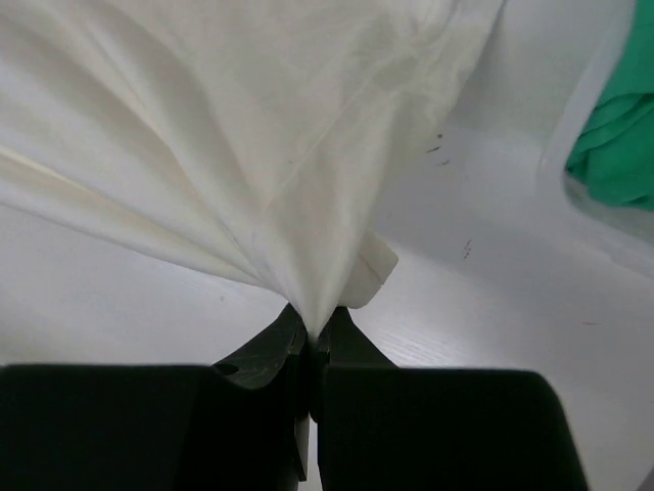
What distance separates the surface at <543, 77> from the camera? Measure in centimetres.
Roughly 30.4cm.
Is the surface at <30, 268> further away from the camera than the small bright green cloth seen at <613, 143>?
Yes.
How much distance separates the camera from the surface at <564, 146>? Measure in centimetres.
Roughly 21.8cm.
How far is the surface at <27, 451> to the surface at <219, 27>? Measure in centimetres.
Roughly 34.1cm.
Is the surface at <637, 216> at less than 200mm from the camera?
No.
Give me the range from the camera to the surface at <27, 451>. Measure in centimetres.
Roughly 2.9cm.
